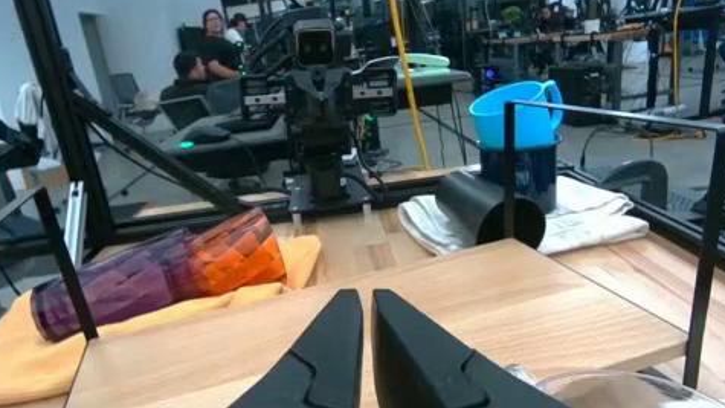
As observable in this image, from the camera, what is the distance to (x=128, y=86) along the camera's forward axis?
4.519 meters

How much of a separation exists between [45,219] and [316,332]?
0.363 m

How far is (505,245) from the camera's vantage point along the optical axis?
0.494 meters

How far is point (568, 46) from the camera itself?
158.15 inches

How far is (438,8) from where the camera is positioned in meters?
4.311

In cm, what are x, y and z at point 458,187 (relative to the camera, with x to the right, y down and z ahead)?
(11.0, -1.9, 58.9)

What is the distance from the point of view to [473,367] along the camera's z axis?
0.071 metres

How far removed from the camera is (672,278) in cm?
47.9

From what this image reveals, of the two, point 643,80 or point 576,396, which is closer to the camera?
point 576,396

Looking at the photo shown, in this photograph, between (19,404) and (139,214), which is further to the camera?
(139,214)

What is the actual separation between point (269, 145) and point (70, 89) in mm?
516

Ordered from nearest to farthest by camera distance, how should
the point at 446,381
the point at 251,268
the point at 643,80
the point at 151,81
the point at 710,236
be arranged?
the point at 446,381 → the point at 710,236 → the point at 251,268 → the point at 643,80 → the point at 151,81

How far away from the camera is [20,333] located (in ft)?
1.504

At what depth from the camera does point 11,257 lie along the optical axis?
727 mm

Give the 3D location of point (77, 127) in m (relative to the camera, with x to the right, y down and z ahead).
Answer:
(-0.412, -0.111, 0.686)

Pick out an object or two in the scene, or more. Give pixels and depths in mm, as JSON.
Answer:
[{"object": "black cup", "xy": [489, 208], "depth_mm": 522}]

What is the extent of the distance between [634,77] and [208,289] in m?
4.252

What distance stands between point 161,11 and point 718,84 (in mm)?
4680
